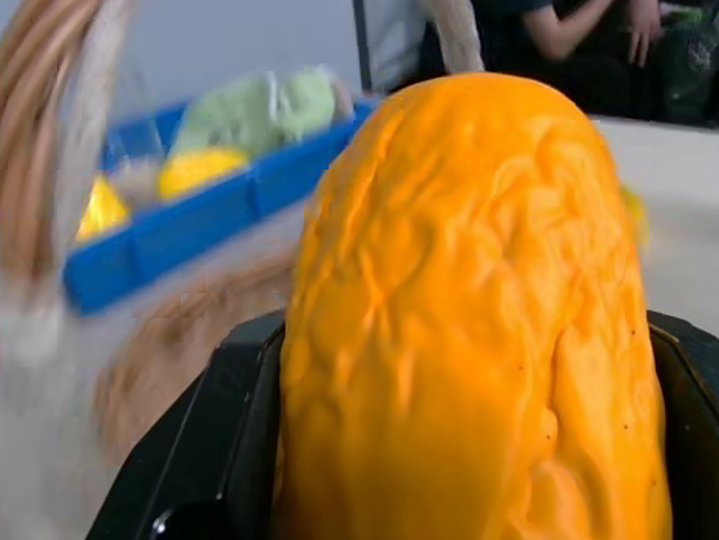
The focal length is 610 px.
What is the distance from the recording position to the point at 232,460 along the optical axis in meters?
0.061

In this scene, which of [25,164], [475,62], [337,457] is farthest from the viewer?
[475,62]

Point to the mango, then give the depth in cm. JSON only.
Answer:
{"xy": [472, 371], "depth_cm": 6.1}

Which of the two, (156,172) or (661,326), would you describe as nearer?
(661,326)

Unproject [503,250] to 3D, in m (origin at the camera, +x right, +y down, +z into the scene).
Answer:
(0.016, -0.002, 0.067)

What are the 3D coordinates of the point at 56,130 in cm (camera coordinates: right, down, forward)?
(-5.5, -2.5, 11.5)

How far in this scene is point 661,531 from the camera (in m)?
0.060

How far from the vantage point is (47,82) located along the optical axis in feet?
0.375

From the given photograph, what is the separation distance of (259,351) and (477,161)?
0.118 feet

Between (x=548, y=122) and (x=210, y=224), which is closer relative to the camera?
(x=548, y=122)

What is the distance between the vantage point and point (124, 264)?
463 millimetres

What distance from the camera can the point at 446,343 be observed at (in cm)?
6.3

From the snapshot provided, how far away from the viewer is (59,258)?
0.125m

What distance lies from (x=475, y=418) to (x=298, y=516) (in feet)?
0.076

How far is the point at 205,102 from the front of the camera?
66.6 centimetres

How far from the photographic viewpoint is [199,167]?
535 mm

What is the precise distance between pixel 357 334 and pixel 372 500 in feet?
0.058

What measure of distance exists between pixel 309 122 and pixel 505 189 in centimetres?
53.3
